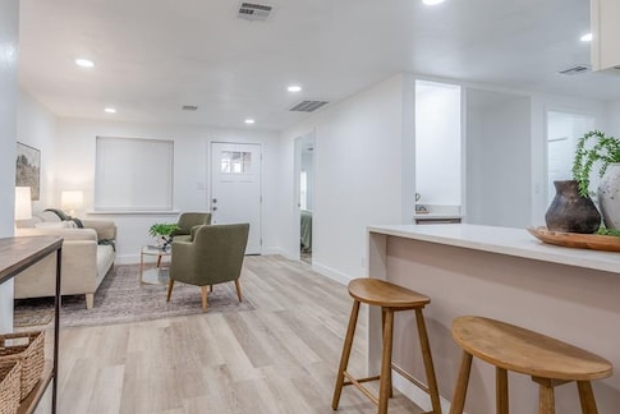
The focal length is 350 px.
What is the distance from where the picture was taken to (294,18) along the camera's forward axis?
239 centimetres

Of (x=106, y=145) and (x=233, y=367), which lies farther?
(x=106, y=145)

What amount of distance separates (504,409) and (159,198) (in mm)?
5722

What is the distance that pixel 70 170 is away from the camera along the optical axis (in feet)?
17.3

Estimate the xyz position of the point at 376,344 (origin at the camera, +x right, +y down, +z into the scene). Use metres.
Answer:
(0.39, 0.81, 2.17)

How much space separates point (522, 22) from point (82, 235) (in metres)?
4.20

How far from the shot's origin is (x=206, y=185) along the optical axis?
613cm

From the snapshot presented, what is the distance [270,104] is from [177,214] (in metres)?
2.60

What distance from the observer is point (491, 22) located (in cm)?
254

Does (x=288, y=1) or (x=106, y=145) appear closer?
(x=288, y=1)

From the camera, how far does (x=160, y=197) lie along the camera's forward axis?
5931 millimetres

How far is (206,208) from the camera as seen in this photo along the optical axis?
20.1ft

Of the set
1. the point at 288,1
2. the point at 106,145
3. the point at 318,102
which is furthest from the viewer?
the point at 106,145

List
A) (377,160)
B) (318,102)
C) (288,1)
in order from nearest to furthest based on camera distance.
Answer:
1. (288,1)
2. (377,160)
3. (318,102)

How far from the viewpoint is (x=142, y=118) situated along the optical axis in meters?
5.36

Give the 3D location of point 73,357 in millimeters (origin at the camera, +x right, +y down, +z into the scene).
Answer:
(-1599, 1008, 2342)

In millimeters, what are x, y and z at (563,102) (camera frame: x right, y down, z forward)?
(3164, -1323, 4602)

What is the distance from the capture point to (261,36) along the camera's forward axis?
266cm

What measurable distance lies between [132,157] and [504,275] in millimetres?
5768

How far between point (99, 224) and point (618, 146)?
5.60 meters

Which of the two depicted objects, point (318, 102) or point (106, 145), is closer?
point (318, 102)

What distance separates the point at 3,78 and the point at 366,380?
2.44 metres

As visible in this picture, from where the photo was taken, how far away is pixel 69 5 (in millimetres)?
2142
